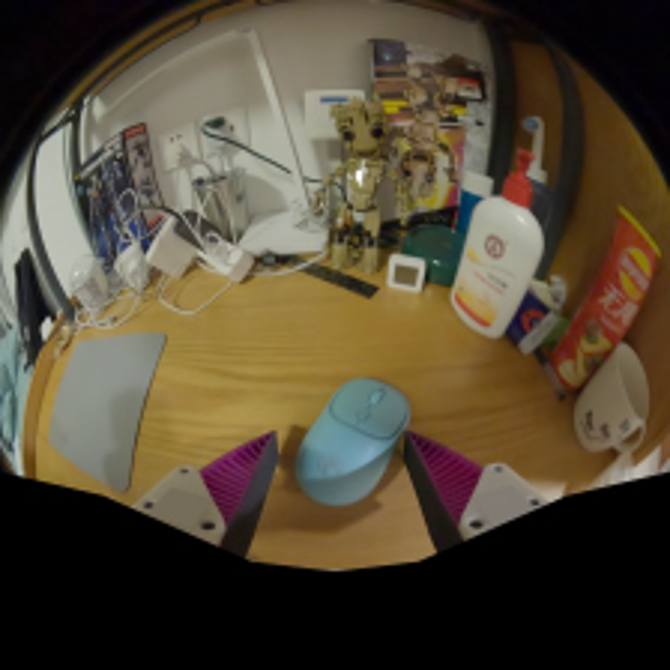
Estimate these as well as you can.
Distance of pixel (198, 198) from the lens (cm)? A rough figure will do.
Approximately 34 cm

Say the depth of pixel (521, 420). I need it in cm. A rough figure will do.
Approximately 19 cm

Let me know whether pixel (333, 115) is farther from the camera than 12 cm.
Yep

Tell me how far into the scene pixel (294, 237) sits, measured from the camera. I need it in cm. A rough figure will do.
Approximately 38 cm

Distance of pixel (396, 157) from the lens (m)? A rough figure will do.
Approximately 0.32 m

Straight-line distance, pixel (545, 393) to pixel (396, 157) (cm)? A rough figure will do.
Approximately 37 cm

